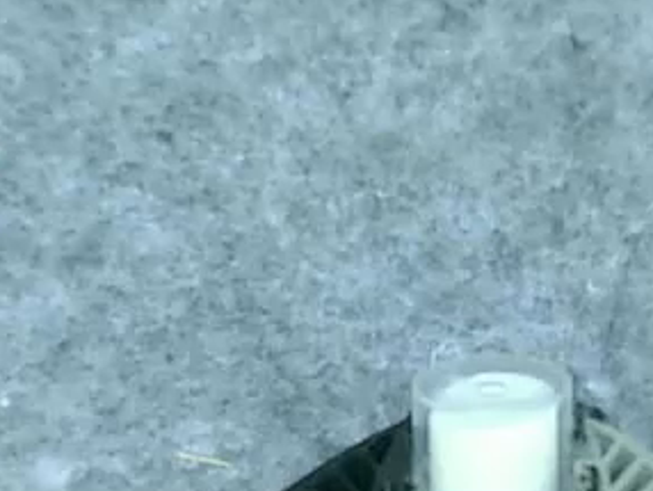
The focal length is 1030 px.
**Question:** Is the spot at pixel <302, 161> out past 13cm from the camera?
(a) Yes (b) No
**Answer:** a

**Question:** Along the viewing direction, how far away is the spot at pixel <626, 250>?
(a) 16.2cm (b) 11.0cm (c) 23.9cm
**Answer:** a

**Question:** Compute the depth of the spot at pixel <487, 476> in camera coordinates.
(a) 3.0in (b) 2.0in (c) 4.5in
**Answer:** c

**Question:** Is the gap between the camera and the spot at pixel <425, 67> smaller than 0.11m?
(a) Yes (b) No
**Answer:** b

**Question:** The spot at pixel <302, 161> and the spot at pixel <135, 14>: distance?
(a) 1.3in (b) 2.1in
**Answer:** a

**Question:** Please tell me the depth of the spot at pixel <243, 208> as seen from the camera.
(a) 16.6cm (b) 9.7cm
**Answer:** a

